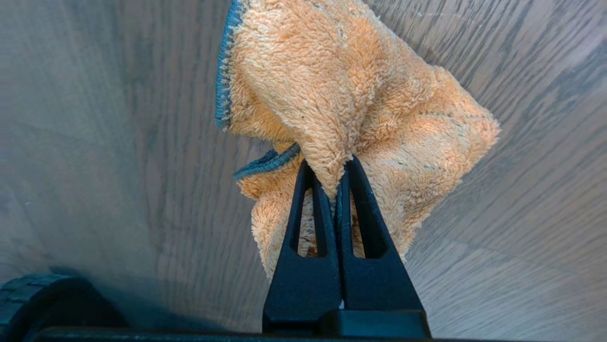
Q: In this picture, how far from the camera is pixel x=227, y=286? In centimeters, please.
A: The depth is 36 centimeters.
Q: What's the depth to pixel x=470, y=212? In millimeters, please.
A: The depth is 224 millimeters.
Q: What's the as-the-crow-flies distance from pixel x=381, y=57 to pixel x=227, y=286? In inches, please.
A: My estimate is 13 inches.
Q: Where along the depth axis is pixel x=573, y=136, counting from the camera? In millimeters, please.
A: Roughly 173 millimeters from the viewpoint.
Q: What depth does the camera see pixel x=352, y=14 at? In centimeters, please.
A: Somewhere near 11 centimeters.
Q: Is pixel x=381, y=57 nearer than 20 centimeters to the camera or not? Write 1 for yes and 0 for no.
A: 1
